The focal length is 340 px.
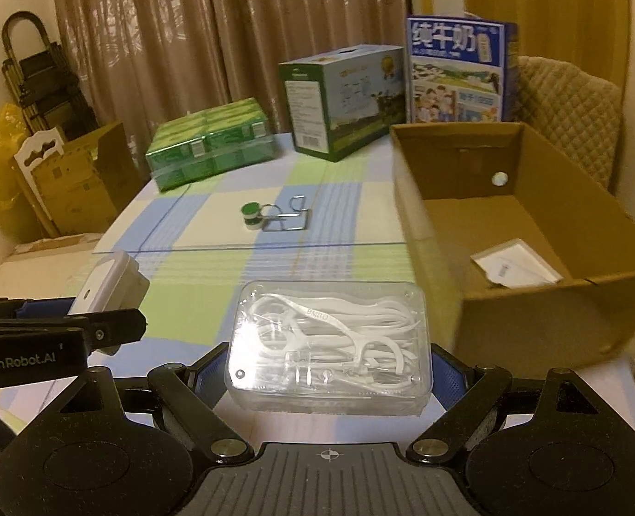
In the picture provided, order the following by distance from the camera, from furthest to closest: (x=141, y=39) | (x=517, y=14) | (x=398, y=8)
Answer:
(x=141, y=39) > (x=398, y=8) > (x=517, y=14)

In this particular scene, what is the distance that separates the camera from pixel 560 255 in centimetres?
37.3

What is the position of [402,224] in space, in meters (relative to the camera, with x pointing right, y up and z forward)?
(0.116, 0.046, 0.460)

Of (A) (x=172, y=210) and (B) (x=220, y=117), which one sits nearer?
(A) (x=172, y=210)

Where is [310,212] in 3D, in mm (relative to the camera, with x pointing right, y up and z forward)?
(-11, 71, 540)

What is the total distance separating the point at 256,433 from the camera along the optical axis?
0.28 meters

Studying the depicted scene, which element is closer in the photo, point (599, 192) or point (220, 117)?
point (599, 192)

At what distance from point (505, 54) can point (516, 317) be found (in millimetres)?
544

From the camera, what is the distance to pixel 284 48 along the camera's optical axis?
4.639ft

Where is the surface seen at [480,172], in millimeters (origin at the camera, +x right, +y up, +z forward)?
(248, 133, 476)

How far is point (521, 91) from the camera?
622 mm

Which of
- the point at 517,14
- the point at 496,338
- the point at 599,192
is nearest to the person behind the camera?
the point at 496,338

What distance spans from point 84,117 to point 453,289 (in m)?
2.22

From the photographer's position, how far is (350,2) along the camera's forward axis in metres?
1.18

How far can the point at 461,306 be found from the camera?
20.2cm

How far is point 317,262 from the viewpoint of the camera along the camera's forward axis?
0.45m

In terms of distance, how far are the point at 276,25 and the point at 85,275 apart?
1.40m

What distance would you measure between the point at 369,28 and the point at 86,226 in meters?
1.49

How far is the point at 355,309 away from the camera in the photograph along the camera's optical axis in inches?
5.22

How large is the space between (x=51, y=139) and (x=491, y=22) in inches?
70.35

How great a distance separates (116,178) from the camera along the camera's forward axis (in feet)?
3.91

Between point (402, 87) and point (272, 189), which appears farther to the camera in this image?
point (402, 87)

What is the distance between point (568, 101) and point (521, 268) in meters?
0.57
